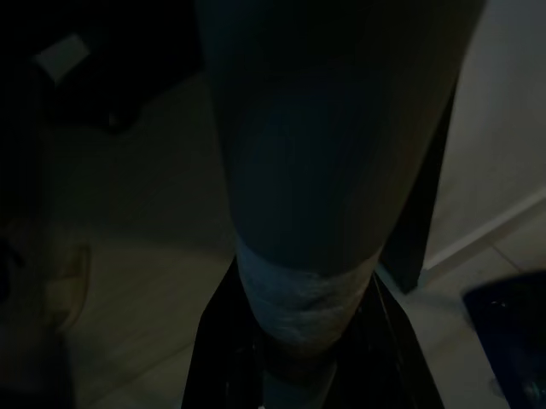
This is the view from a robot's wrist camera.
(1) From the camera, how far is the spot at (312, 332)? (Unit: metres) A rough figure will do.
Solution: 0.06 metres
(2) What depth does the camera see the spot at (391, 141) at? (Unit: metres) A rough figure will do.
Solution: 0.05 metres
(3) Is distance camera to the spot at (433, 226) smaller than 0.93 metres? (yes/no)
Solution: Yes
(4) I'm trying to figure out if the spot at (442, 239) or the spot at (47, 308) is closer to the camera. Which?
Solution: The spot at (442, 239)
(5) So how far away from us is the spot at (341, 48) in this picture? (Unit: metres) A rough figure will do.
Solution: 0.04 metres
